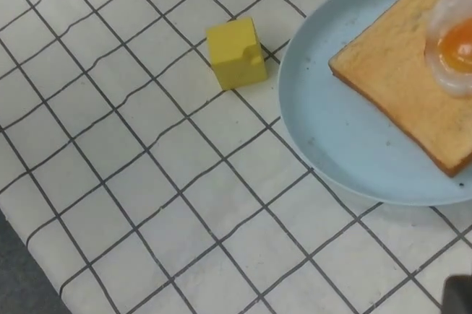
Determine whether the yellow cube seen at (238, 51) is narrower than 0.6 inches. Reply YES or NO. NO
